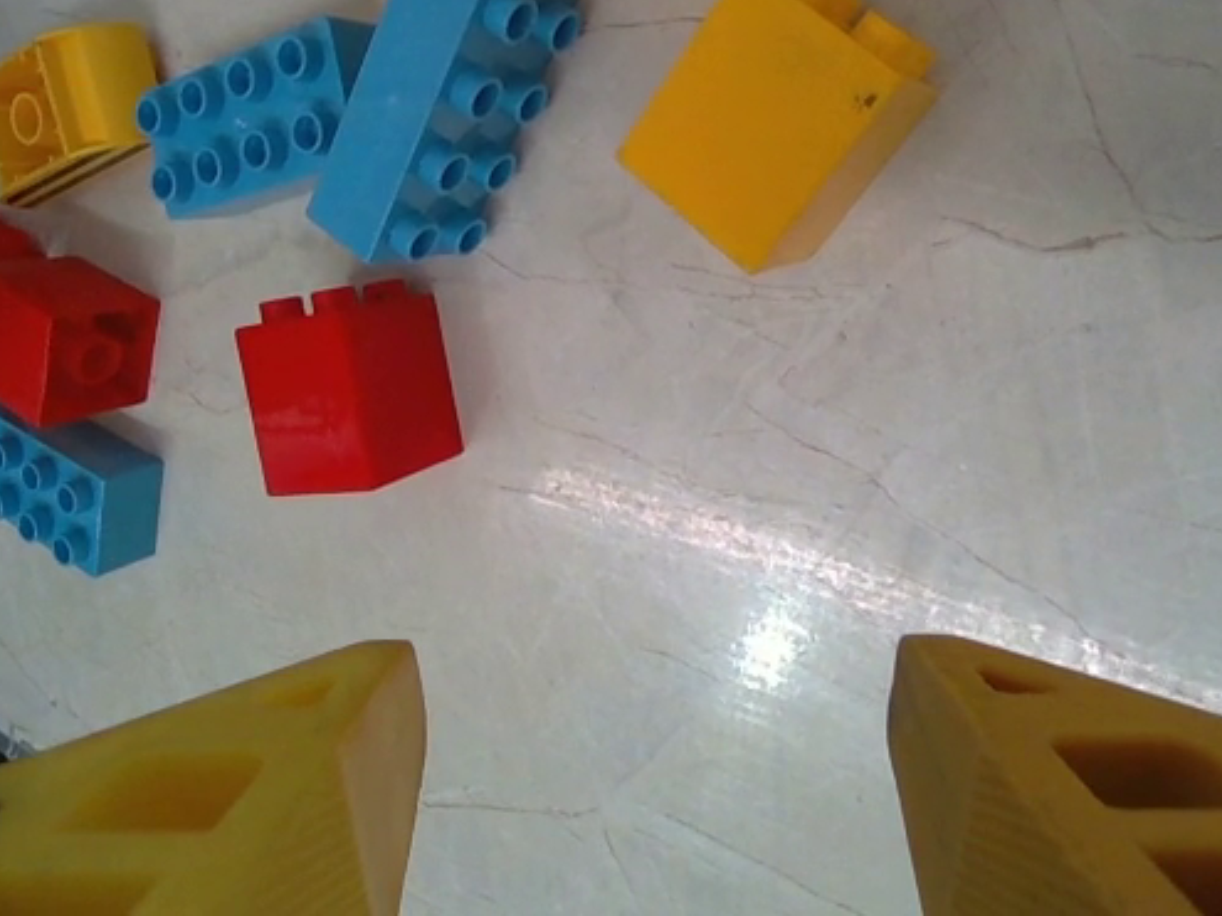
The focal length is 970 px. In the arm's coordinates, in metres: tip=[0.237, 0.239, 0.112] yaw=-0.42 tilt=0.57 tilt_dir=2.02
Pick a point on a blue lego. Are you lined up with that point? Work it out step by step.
Blue lego: at (448, 90)
Spot straight below the gripper: (885, 459)
Offset right in the picture ≈ -0.074 m
Offset up in the picture ≈ 0.071 m
Picture right, in the arm's axes = (cos(yaw), sin(yaw)) = (cos(-0.42), sin(-0.42)) = (0.913, -0.408)
Picture up, in the arm's axes = (-sin(yaw), cos(yaw)) = (0.408, 0.913)
Move = offset right × picture right + offset up × picture up = -0.074 × (0.913, -0.408) + 0.071 × (0.408, 0.913) = (-0.039, 0.095) m
Target = tip + move = (0.237, 0.239) + (-0.039, 0.095) = (0.198, 0.334) m
Length of the move = √((-0.039)² + 0.095²) = 0.103 m
Lined up (within 0.02 m)? 0.103 ≥ 0.02, so no
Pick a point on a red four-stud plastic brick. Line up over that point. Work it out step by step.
Red four-stud plastic brick: at (349, 378)
Spot straight below the gripper: (885, 459)
Offset right in the picture ≈ -0.103 m
Offset up in the picture ≈ 0.014 m
Picture right, in the arm's axes = (cos(yaw), sin(yaw)) = (cos(-0.42), sin(-0.42)) = (0.913, -0.408)
Picture up, in the arm's axes = (-sin(yaw), cos(yaw)) = (0.408, 0.913)
Move = offset right × picture right + offset up × picture up = -0.103 × (0.913, -0.408) + 0.014 × (0.408, 0.913) = (-0.088, 0.055) m
Target = tip + move = (0.237, 0.239) + (-0.088, 0.055) = (0.149, 0.294) m
Length of the move = √((-0.088)² + 0.055²) = 0.104 m
Already lined up (within 0.02 m)? 0.104 ≥ 0.02, so no
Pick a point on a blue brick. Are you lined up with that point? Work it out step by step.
Blue brick: at (240, 127)
Spot straight below the gripper: (885, 459)
Offset right in the picture ≈ -0.142 m
Offset up in the picture ≈ 0.069 m
Picture right, in the arm's axes = (cos(yaw), sin(yaw)) = (cos(-0.42), sin(-0.42)) = (0.913, -0.408)
Picture up, in the arm's axes = (-sin(yaw), cos(yaw)) = (0.408, 0.913)
Move = offset right × picture right + offset up × picture up = -0.142 × (0.913, -0.408) + 0.069 × (0.408, 0.913) = (-0.101, 0.121) m
Target = tip + move = (0.237, 0.239) + (-0.101, 0.121) = (0.136, 0.360) m
Length of the move = √((-0.101)² + 0.121²) = 0.158 m
Lined up (within 0.02 m)? 0.158 ≥ 0.02, so no
